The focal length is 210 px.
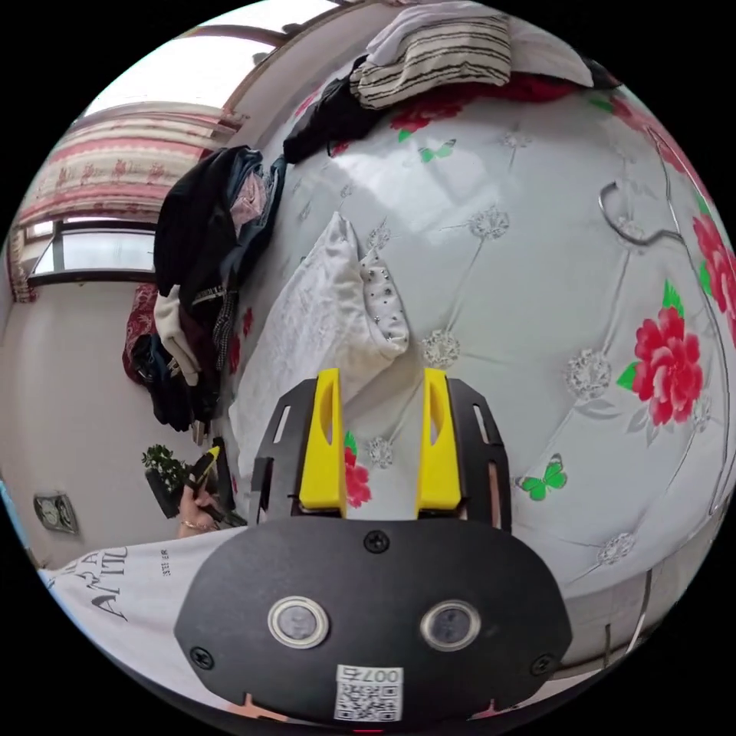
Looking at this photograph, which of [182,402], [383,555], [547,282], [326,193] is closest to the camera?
[383,555]

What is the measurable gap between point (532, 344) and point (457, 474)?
0.118 m

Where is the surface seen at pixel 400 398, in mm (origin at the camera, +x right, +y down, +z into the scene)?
(29, 21, 200)

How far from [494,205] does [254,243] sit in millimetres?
520

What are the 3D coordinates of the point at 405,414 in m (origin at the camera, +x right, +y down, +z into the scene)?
(0.033, 0.035, 0.196)

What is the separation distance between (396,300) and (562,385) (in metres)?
0.158

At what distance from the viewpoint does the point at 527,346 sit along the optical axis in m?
0.127

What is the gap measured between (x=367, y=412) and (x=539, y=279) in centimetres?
19.9

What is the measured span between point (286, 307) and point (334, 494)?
345 mm

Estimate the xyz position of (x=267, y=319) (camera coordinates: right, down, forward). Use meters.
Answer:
(-0.209, -0.116, 0.402)

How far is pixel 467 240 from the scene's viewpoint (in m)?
0.151

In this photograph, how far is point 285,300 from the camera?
1.119 ft

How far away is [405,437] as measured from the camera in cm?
19.7

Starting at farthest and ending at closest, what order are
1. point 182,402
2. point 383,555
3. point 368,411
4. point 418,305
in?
point 182,402 > point 368,411 > point 418,305 > point 383,555

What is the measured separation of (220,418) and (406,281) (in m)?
0.974

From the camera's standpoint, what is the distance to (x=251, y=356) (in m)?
0.488

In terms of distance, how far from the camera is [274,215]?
1.404ft

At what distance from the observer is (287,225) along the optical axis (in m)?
0.375

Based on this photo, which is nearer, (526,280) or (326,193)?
(526,280)

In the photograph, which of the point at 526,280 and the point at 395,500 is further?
the point at 395,500

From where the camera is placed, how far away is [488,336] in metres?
0.146

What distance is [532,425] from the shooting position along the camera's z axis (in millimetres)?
124
